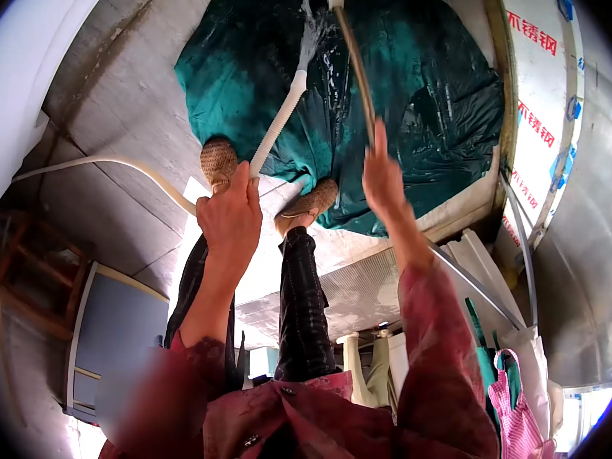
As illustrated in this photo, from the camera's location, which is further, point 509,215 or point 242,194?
point 509,215

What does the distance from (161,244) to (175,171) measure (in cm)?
32.1

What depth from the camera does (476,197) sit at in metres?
0.790

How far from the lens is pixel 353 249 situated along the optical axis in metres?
0.908

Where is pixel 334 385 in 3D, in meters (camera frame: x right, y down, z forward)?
(0.058, 0.295, 0.371)

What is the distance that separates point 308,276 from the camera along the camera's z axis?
0.555m

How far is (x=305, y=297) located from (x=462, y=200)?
745 millimetres

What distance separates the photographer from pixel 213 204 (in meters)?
0.258

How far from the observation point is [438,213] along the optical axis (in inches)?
32.70

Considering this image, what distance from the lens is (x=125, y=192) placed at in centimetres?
54.3

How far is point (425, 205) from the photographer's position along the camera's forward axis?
0.795 metres

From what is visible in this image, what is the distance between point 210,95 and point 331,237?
60.5cm

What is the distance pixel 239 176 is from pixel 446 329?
287 mm

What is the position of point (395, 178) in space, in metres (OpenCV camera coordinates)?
(0.143, -0.080, 0.348)

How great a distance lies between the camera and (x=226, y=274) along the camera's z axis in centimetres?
25.0

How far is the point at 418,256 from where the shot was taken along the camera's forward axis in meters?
0.280

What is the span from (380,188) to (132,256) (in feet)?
2.945

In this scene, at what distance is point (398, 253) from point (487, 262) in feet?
2.613

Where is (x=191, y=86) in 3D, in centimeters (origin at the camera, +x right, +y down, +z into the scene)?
(-22.6, -28.7, 36.7)
